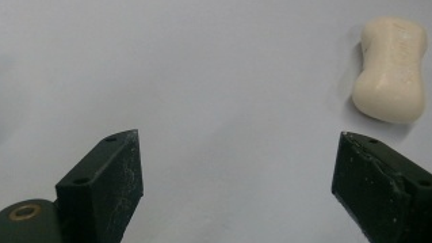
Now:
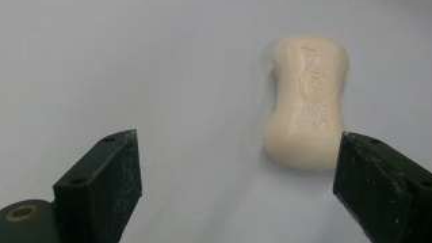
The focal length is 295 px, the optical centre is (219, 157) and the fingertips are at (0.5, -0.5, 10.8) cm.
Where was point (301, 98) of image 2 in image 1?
[391, 60]
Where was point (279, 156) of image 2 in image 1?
[368, 103]
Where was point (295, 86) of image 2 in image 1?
[386, 51]
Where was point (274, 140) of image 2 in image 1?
[365, 89]
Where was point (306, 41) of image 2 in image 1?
[397, 20]
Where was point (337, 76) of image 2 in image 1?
[420, 50]
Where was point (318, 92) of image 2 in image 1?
[405, 59]
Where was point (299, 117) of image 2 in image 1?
[390, 74]
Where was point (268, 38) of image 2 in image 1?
[356, 21]
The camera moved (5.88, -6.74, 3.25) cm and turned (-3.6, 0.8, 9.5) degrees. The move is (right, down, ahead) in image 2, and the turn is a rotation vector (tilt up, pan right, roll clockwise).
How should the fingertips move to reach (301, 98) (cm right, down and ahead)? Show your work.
Same point in image 1: (391, 60)
Lens distortion: small
Without the rotation = (391, 60) rotated by (3.6, -0.8, -9.5) degrees = (370, 12)
Shift in y = 12 - 98 = -86 px
Pixels from centre = 12 - 157 = -145 px
Depth = (focal length · move down - pixels from centre · move ahead) / shift = (295 · (-6.74) - (-145) · 3.25) / (-86) = (-1988.3 - (-471.25)) / (-86) = -1517.05 / (-86) = 17.6 cm
Right of the camera = (x - centre x) · depth / focal length = (301 - 219) · 17.6 / 295 = 4.9 cm
Down from the camera = (y - centre y) · depth / focal length = (98 - 157) · 17.6 / 295 = -3.5 cm
From the fingertips = (right, down, depth) - fingertips = (4.9, -3.5, 17.6) - (0.5, -0.5, 10.8) = (4.4, -3.0, 6.8) cm
Is that point where the fingertips would close? no
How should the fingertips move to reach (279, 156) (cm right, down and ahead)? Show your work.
Same point in image 1: (368, 103)
Lens distortion: small
Without the rotation = (368, 103) rotated by (3.6, -0.8, -9.5) degrees = (353, 60)
Shift in y = 60 - 156 = -96 px
Pixels from centre = 60 - 157 = -97 px
Depth = (focal length · move down - pixels from centre · move ahead) / shift = (295 · (-6.74) - (-97) · 3.25) / (-96) = (-1988.3 - (-315.25)) / (-96) = -1673.05 / (-96) = 17.4 cm
Right of the camera = (x - centre x) · depth / focal length = (279 - 219) · 17.4 / 295 = 3.5 cm
Down from the camera = (y - centre y) · depth / focal length = (156 - 157) · 17.4 / 295 = -0.1 cm
From the fingertips = (right, down, depth) - fingertips = (3.5, -0.1, 17.4) - (0.5, -0.5, 10.8) = (3.0, 0.4, 6.6) cm
Is that point where the fingertips would close? no
